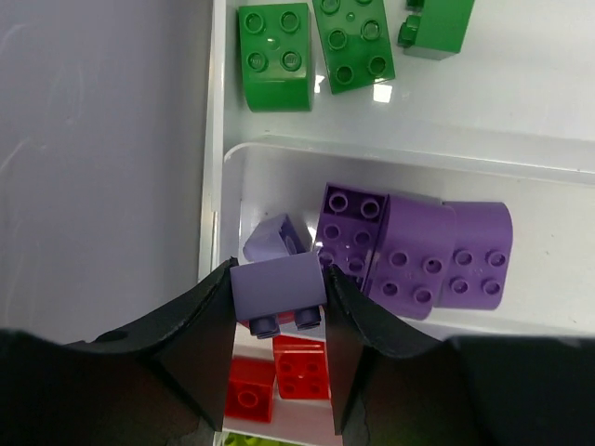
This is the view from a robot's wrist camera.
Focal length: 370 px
The direction the purple brick near [476, 276] must move sideways to be horizontally centred in the image is left.
Compared with the red lego near [248, 401], the jaws are further to the right in the image.
The side of the image the red lego near [248, 401] must move toward to reach the lime green lego near [351, 25] is the right.
The way the purple brick near [476, 276] must go, vertically in the frame, to land at the lime green lego near [351, 25] is up.
The red lego near [248, 401] is the target; the vertical direction the purple brick near [476, 276] needs to travel in the image is down.
